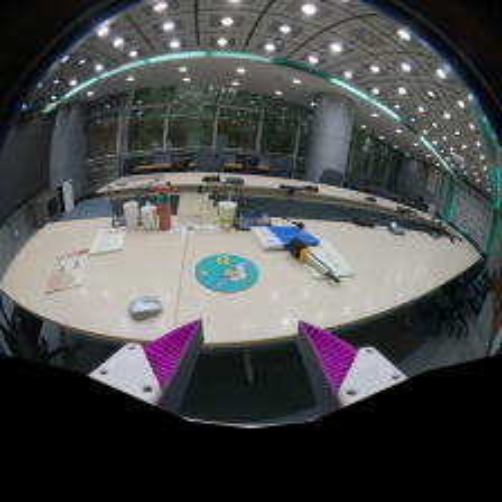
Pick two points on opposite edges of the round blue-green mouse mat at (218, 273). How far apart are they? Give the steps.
Physical span: about 21.2 cm
Endpoints: (196, 273), (256, 273)
Span in pixels = 256 - 196 = 60 px
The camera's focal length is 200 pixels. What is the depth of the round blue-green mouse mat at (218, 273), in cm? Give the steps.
Distance = focal length * physical span / span in pixels = 200 * 21.2 / 60 = 70.7 cm
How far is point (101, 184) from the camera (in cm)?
412.4
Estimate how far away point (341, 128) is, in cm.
338.6
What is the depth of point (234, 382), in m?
1.02
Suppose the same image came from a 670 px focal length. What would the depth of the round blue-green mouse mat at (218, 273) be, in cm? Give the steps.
Distance = focal length * physical span / span in pixels = 670 * 21.2 / 60 = 236.7 cm
